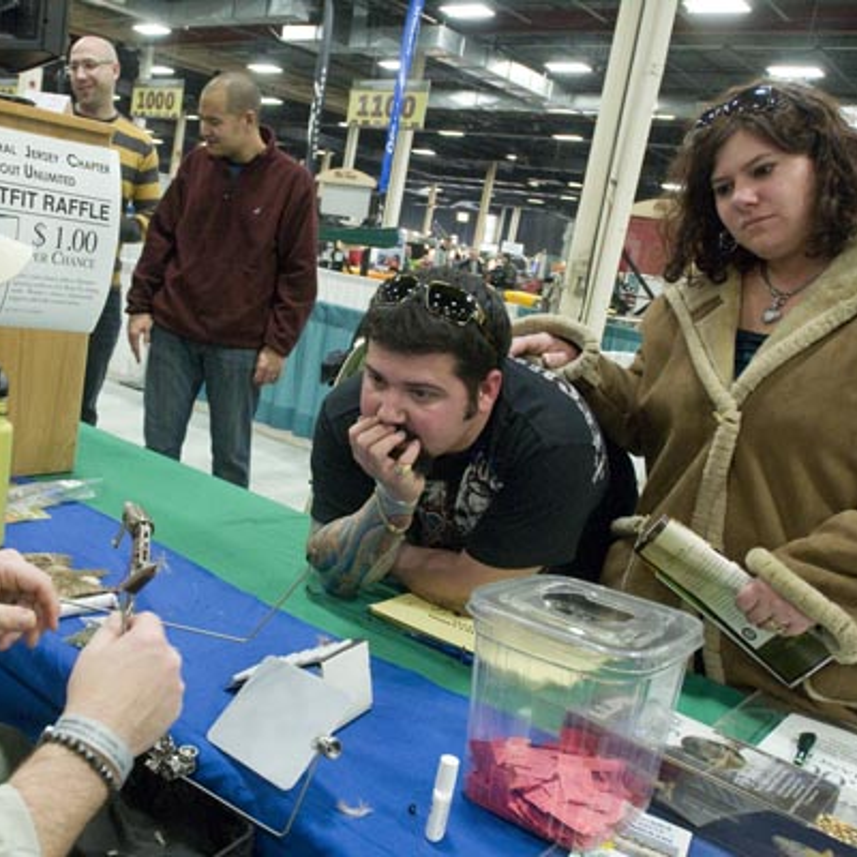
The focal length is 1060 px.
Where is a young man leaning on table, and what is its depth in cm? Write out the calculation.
Position in the image: (446, 450)
Edge pixels: (438, 600), (459, 275)
Size in pixels = √((459 - 438)² + (600 - 275)²) = 326 px
Real size ≈ 45.4 cm
Distance from the camera = focal length · real size / size in pixels = 1060 · 45.4 / 326 = 147.6 cm
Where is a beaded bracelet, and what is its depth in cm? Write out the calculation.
Position in the image: (86, 757)
Edge pixels: (46, 727), (118, 783)
Size in pixels = √((118 - 46)² + (783 - 727)²) = 91 px
Real size ≈ 8.3 cm
Distance from the camera = focal length · real size / size in pixels = 1060 · 8.3 / 91 = 96.7 cm
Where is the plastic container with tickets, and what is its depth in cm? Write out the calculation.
Position in the image: (570, 703)
Edge pixels: (549, 838), (590, 583)
Size in pixels = √((590 - 549)² + (838 - 583)²) = 258 px
Real size ≈ 25.5 cm
Distance from the camera = focal length · real size / size in pixels = 1060 · 25.5 / 258 = 104.8 cm
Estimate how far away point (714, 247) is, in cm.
160.7
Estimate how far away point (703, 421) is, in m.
1.478
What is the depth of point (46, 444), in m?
1.840
